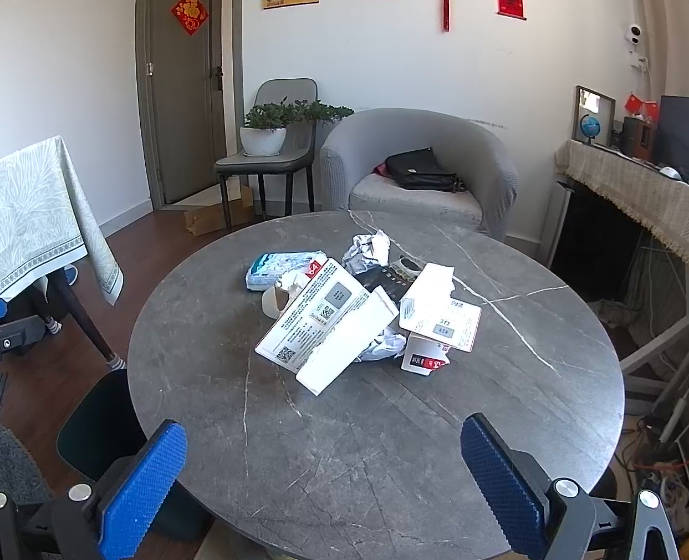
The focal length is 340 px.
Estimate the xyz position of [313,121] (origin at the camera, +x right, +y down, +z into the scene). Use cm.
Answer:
(-14.1, -78.7, 155.1)

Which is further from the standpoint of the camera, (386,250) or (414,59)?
(414,59)

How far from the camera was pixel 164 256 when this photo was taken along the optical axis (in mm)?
1561

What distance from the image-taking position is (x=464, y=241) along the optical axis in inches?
17.82

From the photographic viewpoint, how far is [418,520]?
139 mm

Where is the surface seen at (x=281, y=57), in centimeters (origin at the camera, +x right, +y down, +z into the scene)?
(-31.3, -121.8, 153.4)

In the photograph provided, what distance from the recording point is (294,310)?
204 mm

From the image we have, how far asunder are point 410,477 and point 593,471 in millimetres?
131

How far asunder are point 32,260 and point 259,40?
165.1 cm

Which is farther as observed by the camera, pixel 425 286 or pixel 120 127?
pixel 120 127

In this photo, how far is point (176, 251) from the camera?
1605 millimetres

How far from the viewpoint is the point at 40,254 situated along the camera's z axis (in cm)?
49.6

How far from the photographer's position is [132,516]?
58mm

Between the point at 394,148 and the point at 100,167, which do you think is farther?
the point at 100,167

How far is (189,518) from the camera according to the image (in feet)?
1.63

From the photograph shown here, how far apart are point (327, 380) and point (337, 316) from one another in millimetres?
40

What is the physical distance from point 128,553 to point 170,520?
2.091 feet

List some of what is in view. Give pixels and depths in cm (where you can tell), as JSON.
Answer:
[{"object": "round grey bench", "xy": [379, 446], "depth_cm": 18.0}, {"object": "smaller white box", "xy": [440, 335], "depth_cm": 21.9}, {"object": "blue-and-white tissue pack", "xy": [279, 268]}, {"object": "flattened white carton", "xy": [323, 324], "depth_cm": 21.0}]
